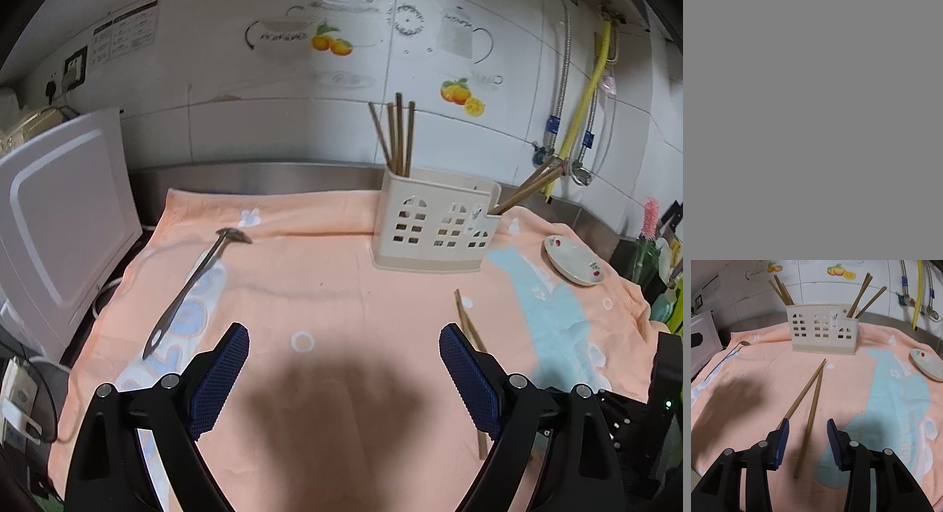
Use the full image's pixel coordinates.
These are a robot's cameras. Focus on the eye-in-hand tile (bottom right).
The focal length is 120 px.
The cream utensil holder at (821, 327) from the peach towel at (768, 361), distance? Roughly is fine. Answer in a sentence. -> The 3D distance between the cream utensil holder at (821, 327) and the peach towel at (768, 361) comes to 17 centimeters.
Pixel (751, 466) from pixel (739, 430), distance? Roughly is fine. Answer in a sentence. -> The 3D distance between pixel (751, 466) and pixel (739, 430) comes to 14 centimeters.
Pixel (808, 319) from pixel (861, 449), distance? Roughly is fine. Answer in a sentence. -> The 3D distance between pixel (808, 319) and pixel (861, 449) comes to 30 centimeters.
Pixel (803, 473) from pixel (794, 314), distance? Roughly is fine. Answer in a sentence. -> The 3D distance between pixel (803, 473) and pixel (794, 314) comes to 34 centimeters.
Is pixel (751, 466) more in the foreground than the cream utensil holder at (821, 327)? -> yes
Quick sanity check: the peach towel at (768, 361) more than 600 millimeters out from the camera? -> no
